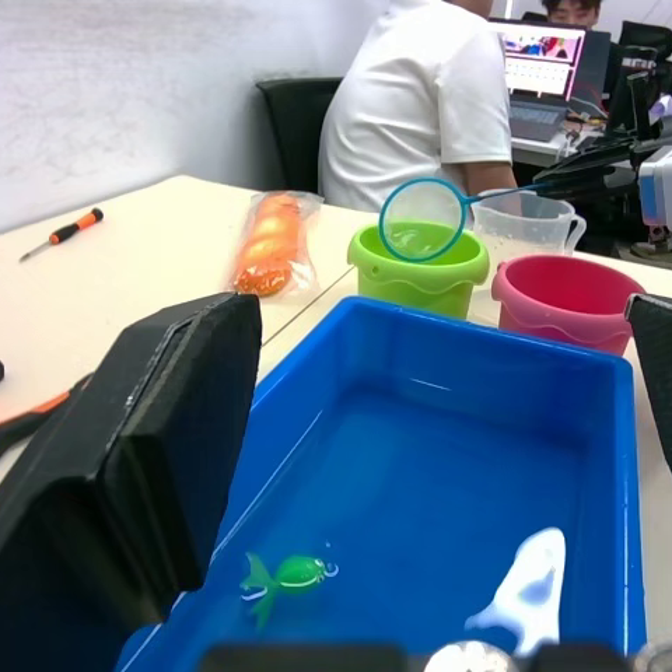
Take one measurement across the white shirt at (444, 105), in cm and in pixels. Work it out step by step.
Physical size: about 32.4 cm
Edges: (331, 105), (508, 105)
Size in the image = 508 - 331 = 177 px
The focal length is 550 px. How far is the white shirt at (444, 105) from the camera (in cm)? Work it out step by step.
Distance from the camera = focal length * physical size / size in the image = 550 * 32.4 / 177 = 100.7 cm
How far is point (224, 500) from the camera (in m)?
0.079
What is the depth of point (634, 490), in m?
0.248
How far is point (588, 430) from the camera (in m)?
0.350
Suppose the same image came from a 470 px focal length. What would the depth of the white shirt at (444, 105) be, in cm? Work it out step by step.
Distance from the camera = focal length * physical size / size in the image = 470 * 32.4 / 177 = 86.0 cm
